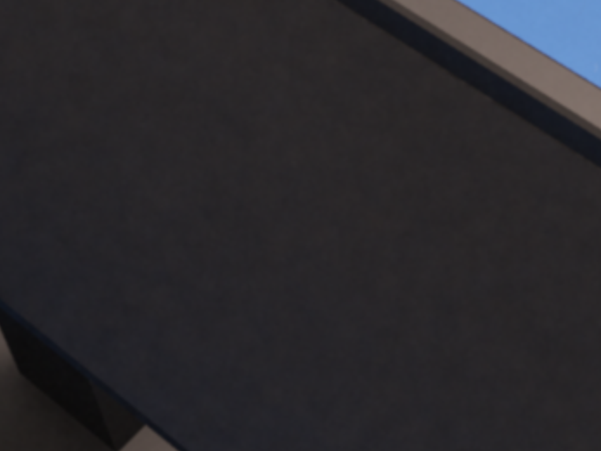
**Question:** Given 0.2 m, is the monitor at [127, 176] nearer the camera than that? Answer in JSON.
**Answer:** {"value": false}

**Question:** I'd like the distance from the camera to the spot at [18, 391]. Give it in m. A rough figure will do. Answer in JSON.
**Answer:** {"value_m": 0.78}

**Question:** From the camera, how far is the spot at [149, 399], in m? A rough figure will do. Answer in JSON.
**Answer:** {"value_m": 0.62}

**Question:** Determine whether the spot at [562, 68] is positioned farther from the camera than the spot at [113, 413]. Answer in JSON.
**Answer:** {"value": false}

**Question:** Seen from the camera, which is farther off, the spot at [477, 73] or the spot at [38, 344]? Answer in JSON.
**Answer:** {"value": "spot at [38, 344]"}

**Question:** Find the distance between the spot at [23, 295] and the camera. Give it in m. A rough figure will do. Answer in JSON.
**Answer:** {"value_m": 0.64}

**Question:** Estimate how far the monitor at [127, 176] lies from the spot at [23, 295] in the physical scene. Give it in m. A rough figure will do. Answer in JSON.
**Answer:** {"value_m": 0.17}

